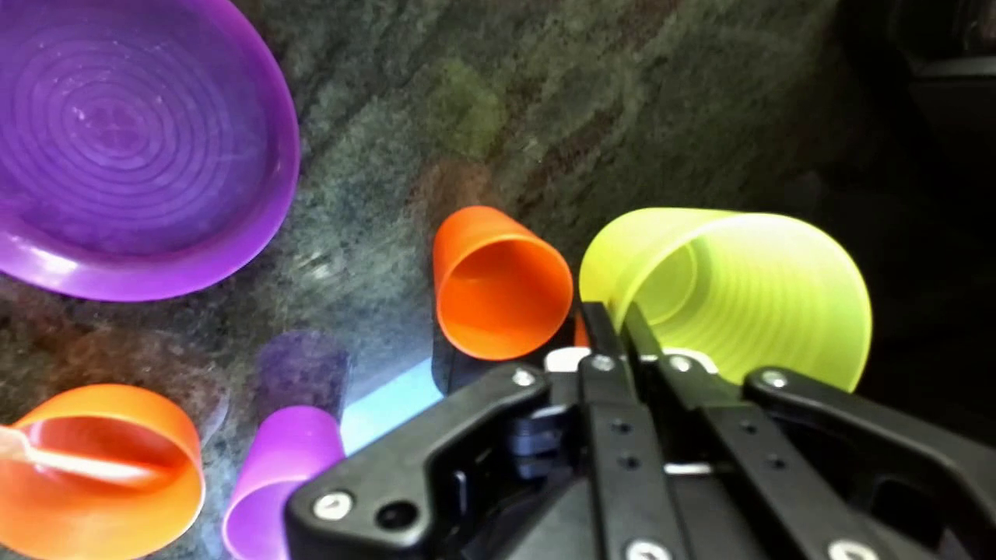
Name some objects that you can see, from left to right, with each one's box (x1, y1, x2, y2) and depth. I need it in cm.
1. orange plastic cup: [0, 384, 205, 560]; 36.0 cm
2. purple plate: [0, 0, 300, 301]; 30.6 cm
3. purple plastic cup: [222, 406, 345, 560]; 35.3 cm
4. orange plastic cup: [433, 206, 573, 360]; 36.5 cm

